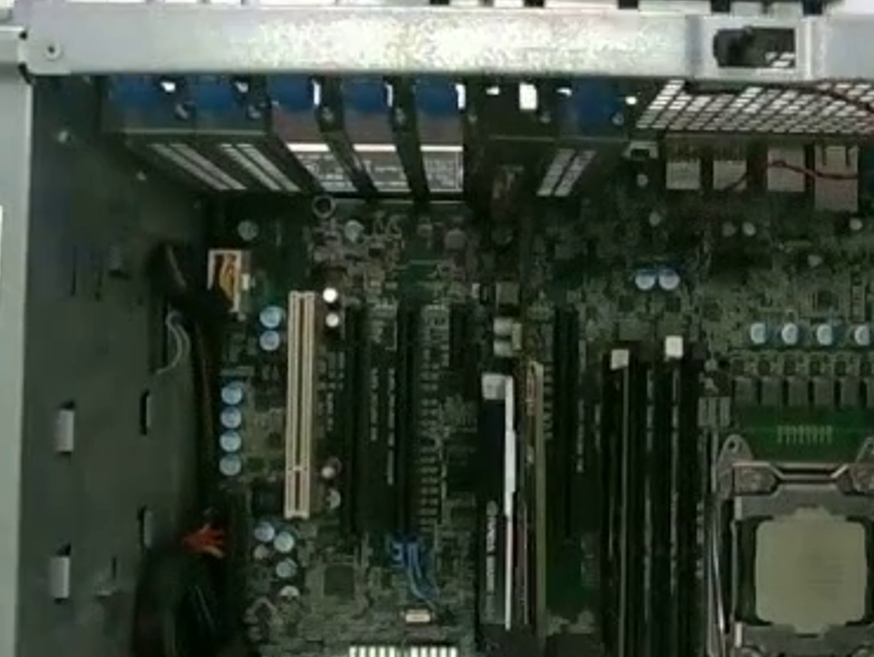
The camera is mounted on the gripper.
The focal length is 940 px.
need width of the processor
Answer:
44 mm
